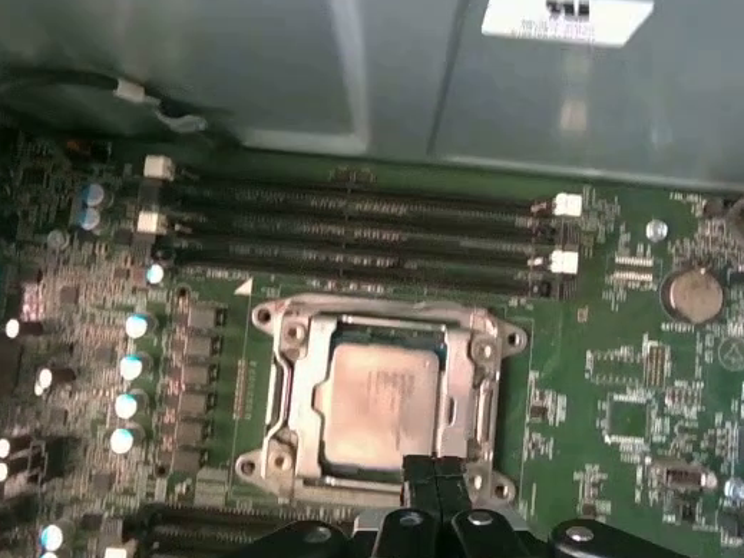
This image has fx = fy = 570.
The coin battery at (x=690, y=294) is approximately 2.2 cm in width.
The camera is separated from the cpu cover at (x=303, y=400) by 20.4 cm.
